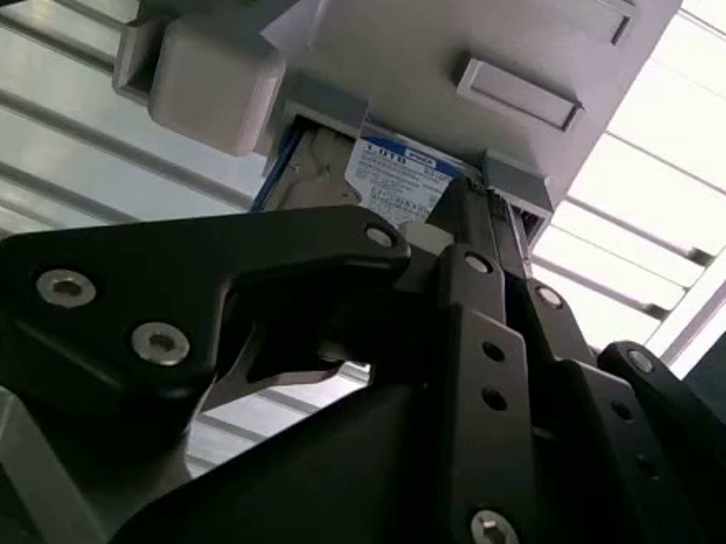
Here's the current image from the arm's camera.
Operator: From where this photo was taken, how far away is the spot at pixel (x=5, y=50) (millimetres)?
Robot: 319 mm.
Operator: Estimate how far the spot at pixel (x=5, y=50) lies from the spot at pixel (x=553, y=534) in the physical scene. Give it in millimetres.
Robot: 337 mm.
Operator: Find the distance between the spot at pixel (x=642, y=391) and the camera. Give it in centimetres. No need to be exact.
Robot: 11 cm.
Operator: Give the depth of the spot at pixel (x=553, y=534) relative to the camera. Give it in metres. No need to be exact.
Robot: 0.08 m.
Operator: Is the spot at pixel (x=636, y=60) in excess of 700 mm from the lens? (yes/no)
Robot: No.
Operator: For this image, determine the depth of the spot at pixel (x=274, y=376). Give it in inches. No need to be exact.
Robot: 4 in.
